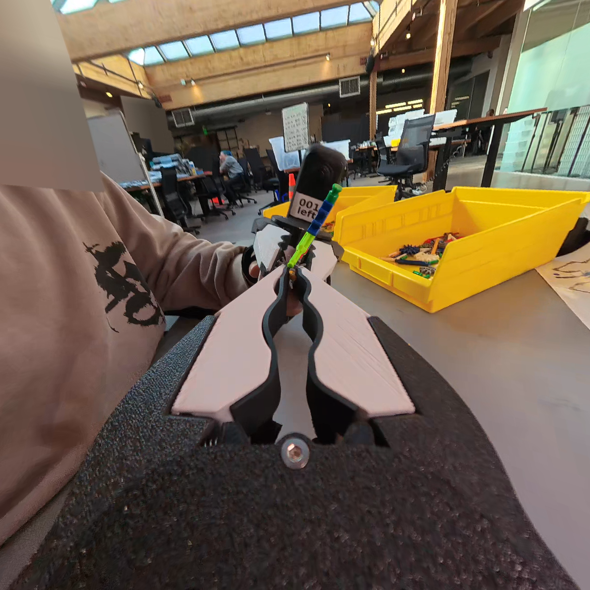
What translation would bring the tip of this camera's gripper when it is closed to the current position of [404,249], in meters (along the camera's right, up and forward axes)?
(0.216, 0.076, 0.335)

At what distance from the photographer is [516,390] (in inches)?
8.66

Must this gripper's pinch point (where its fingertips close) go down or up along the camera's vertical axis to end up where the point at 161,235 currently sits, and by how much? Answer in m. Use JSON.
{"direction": "up", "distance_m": 0.084}

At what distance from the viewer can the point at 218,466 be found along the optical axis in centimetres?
4.9

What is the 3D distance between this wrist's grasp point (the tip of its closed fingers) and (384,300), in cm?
25.9

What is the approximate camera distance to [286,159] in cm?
277.1

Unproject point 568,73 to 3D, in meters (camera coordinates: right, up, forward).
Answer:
(3.952, 3.201, 3.579)

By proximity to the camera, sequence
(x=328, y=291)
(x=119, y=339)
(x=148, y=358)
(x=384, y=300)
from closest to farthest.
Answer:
(x=328, y=291), (x=119, y=339), (x=148, y=358), (x=384, y=300)

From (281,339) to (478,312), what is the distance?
25.7 cm

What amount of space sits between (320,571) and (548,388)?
286mm

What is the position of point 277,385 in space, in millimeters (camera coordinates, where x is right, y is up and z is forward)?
(-5, -29, 78)

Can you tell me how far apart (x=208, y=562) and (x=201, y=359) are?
0.048 m

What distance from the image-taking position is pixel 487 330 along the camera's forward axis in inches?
11.38

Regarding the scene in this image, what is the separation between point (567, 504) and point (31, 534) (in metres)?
0.360

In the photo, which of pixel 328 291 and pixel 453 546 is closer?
pixel 453 546

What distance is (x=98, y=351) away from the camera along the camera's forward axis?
0.260 m

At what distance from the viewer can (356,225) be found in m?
0.453

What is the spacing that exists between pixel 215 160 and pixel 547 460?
5.044 m

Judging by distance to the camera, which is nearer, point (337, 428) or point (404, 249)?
point (337, 428)

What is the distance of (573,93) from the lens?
11.669 feet

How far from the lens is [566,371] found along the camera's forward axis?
0.229 m

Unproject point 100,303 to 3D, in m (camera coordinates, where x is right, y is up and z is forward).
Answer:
(-0.220, -0.010, 0.280)

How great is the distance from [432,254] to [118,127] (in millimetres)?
3210

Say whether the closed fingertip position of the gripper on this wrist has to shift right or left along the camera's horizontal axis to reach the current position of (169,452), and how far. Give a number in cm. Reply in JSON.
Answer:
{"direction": "left", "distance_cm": 2.8}

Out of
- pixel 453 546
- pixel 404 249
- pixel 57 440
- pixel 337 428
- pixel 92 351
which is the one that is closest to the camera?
pixel 453 546

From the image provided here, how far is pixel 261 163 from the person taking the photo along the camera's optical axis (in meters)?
4.089

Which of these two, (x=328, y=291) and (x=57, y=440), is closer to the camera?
(x=328, y=291)
